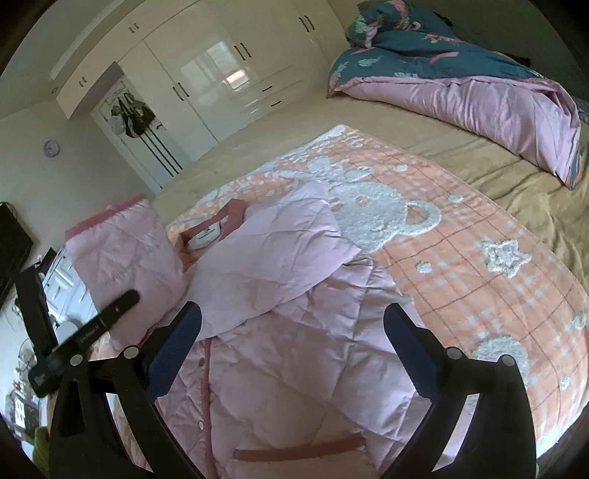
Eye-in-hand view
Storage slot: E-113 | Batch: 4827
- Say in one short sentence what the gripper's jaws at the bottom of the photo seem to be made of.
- They seem to be made of black plastic.
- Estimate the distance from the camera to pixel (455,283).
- Depth: 20.2 centimeters.
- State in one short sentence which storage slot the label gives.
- The label gives storage slot E-113.
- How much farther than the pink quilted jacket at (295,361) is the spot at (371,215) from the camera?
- My estimate is 12.2 centimeters.
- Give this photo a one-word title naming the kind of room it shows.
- Bedroom
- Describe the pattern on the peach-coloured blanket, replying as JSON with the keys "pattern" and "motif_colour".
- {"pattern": "checked with fuzzy appliqué shapes", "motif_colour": "white"}
